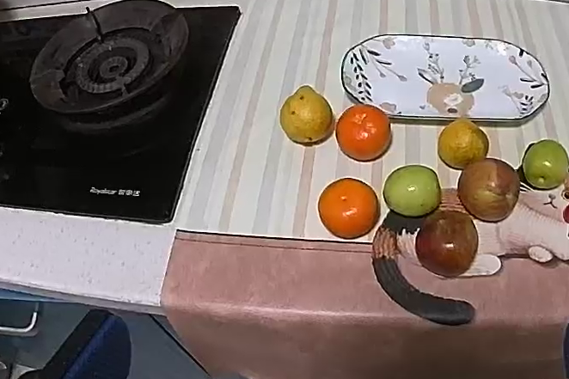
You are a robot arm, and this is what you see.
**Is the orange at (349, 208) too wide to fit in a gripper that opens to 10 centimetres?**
no

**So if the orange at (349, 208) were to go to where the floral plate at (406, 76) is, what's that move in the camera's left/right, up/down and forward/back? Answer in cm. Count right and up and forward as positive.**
[+7.9, +16.3, +16.2]

